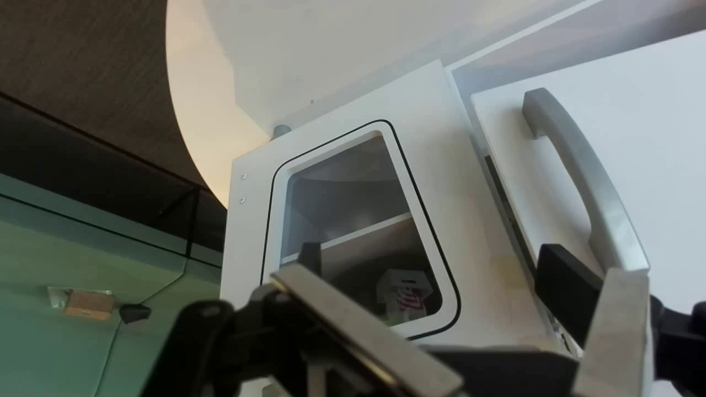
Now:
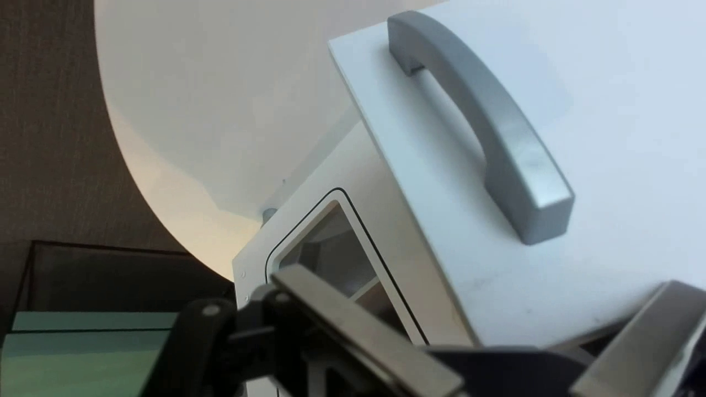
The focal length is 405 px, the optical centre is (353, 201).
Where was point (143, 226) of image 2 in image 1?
[104, 110]
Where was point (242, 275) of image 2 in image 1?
[242, 177]
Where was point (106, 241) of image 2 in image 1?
[57, 110]
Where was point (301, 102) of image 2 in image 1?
[373, 23]
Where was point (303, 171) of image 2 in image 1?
[337, 98]
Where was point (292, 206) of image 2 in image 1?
[322, 125]
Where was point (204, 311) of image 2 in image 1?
on the gripper
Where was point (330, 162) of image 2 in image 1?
[381, 94]
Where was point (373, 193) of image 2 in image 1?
[426, 135]
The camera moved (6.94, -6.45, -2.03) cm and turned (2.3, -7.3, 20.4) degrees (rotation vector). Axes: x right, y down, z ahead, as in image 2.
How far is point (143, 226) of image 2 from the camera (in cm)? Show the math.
Match in image 1: (104, 110)
Lens distortion: small
Corrected for the turn = (104, 110) rotated by (-2.3, 7.3, -20.4) degrees = (158, 209)
Parallax in y = 209 - 226 = -17 px
Pixels from centre = 209 - 201 = 8 px
Depth = (focal length * move down - pixels from centre * move ahead) / parallax = (405 * (-6.45) - 8 * (-2.03)) / (-17) = (-2612.25 - (-16.24)) / (-17) = -2596.01 / (-17) = 152.7 cm
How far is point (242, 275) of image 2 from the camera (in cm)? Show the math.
Match in image 1: (242, 177)
Lens distortion: small
Corrected for the turn = (242, 177) rotated by (-2.3, 7.3, -20.4) degrees = (296, 224)
Parallax in x = 296 - 242 = 54 px
Pixels from centre = 296 - 353 = -57 px
Depth = (focal length * move right - pixels from centre * move ahead) / parallax = (405 * 6.94 - (-57) * (-2.03)) / 54 = (2810.7 - 115.71) / 54 = 2694.99 / 54 = 49.9 cm
